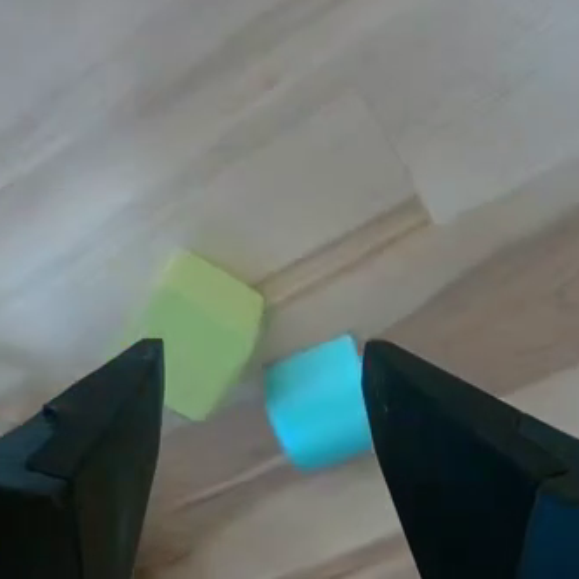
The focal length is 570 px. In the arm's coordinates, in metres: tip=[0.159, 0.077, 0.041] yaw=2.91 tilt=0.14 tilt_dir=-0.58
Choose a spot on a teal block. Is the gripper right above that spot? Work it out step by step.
Teal block: pixel (314, 403)
Spot straight below the gripper: (282, 281)
Gap right in the image ~ 0.010 m
Gap up in the image ~ -0.033 m
Image right, in the arm's axes = (cos(yaw), sin(yaw)) = (cos(2.91), sin(2.91)) = (-0.973, 0.230)
Image up, in the arm's axes = (-sin(yaw), cos(yaw)) = (-0.230, -0.973)
Move = gap right * image right + gap up * image up = 0.010 * (-0.973, 0.230) + (-0.033) * (-0.230, -0.973) = (-0.002, 0.034) m
Target = tip + move = (0.159, 0.077) + (-0.002, 0.034) = (0.157, 0.111) m
Distance to move = sqrt((-0.002)**2 + 0.034**2) = 0.034 m
Lined up (within 0.02 m)? 0.034 >= 0.02, so no
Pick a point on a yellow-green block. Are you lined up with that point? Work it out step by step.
Yellow-green block: pixel (204, 333)
Spot straight below the gripper: (282, 281)
Gap right in the image ~ -0.018 m
Gap up in the image ~ -0.005 m
Image right, in the arm's axes = (cos(yaw), sin(yaw)) = (cos(2.91), sin(2.91)) = (-0.973, 0.230)
Image up, in the arm's axes = (-sin(yaw), cos(yaw)) = (-0.230, -0.973)
Move = gap right * image right + gap up * image up = -0.018 * (-0.973, 0.230) + (-0.005) * (-0.230, -0.973) = (0.019, 0.001) m
Target = tip + move = (0.159, 0.077) + (0.019, 0.001) = (0.178, 0.078) m
Distance to move = sqrt(0.019**2 + 0.001**2) = 0.019 m
Lined up (within 0.02 m)? 0.019 < 0.02, so yes
